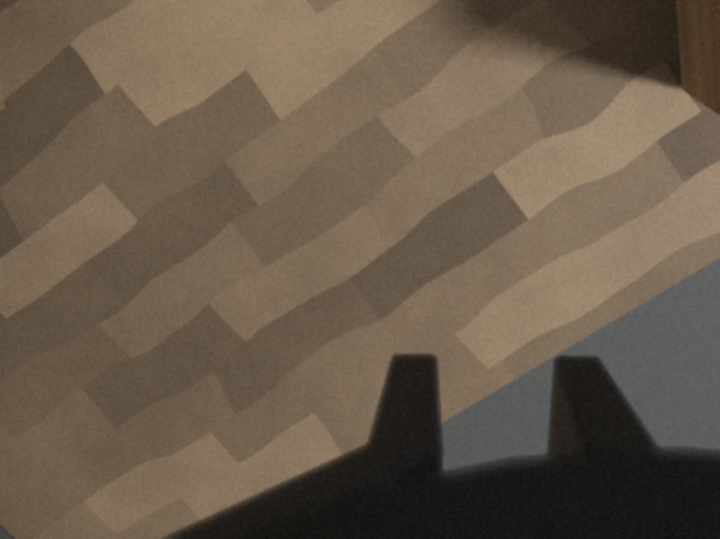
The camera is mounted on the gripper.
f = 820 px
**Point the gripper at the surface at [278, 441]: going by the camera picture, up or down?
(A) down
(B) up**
(A)

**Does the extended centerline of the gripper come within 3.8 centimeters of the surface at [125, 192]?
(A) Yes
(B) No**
(B)

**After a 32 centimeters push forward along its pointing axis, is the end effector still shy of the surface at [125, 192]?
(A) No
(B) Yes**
(A)

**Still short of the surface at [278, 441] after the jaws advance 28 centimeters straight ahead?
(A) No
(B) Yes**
(A)

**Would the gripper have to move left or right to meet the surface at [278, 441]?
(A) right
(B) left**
(B)

